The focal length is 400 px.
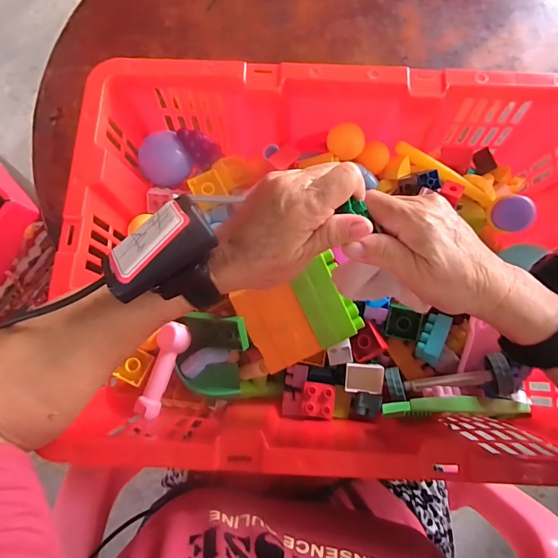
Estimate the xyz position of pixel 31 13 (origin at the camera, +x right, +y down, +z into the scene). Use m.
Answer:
(-0.715, -0.769, 1.156)

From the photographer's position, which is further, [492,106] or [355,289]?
[492,106]

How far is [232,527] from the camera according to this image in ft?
0.952

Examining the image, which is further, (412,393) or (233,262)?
(412,393)

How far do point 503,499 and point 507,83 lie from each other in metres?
0.449

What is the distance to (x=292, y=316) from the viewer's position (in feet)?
1.207

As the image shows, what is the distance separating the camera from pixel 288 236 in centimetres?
25.5

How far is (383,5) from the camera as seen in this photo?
1.909 ft

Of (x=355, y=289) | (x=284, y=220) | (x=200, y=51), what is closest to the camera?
(x=284, y=220)

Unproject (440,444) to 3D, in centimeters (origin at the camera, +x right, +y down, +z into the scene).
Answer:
(12.2, 12.6, 30.4)

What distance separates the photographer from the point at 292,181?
0.260 metres

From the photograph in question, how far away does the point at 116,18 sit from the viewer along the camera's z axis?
0.567m

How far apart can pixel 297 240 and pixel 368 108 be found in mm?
219

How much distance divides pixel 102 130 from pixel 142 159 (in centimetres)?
6.3

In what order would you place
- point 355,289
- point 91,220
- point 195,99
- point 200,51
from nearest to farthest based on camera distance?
point 355,289 < point 91,220 < point 195,99 < point 200,51

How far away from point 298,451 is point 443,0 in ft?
2.123

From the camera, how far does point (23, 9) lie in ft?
3.812

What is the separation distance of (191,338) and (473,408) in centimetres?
27.1

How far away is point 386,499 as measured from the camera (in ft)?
1.455

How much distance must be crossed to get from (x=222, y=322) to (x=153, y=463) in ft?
0.428

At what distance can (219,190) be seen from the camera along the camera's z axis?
0.413 m

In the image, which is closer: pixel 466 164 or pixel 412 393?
pixel 412 393

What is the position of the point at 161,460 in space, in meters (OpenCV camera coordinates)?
(-0.086, 0.133, 0.292)
